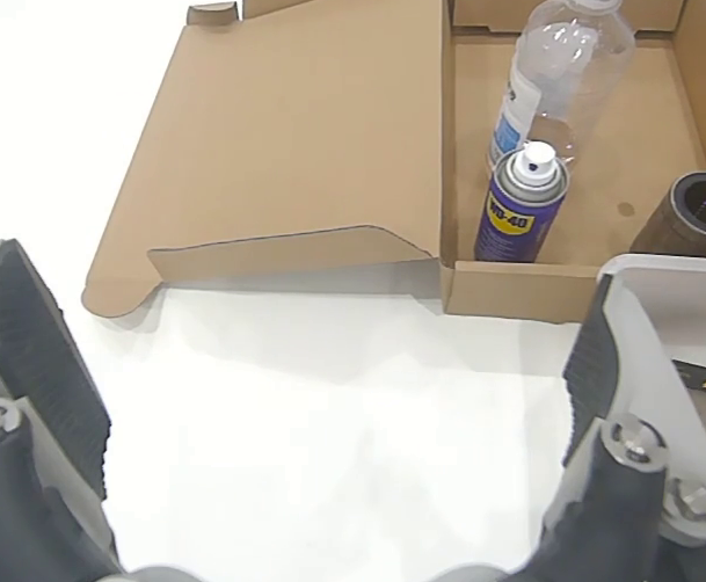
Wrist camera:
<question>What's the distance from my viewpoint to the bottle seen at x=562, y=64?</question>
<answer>31.6cm</answer>
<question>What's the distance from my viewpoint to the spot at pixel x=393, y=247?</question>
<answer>33.2cm</answer>
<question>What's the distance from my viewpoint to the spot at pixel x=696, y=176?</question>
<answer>35.3cm</answer>
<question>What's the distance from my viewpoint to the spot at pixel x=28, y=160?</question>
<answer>48.2cm</answer>
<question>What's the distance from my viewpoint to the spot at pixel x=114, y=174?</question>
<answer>46.9cm</answer>
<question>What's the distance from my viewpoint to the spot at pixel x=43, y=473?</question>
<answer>8.1cm</answer>
